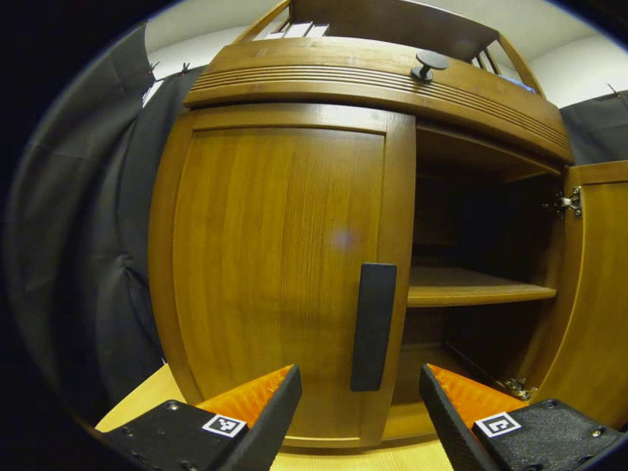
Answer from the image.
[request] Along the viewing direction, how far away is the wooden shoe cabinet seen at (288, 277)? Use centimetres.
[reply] About 24.4 cm
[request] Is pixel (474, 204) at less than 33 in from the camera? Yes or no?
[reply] Yes
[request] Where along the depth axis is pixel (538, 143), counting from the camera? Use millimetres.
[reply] About 208 mm
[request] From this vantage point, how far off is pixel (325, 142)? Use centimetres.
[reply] About 23.5 cm
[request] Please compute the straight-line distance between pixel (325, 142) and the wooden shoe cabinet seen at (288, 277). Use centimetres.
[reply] About 16.1 cm
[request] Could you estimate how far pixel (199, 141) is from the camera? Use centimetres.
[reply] About 23.7 cm
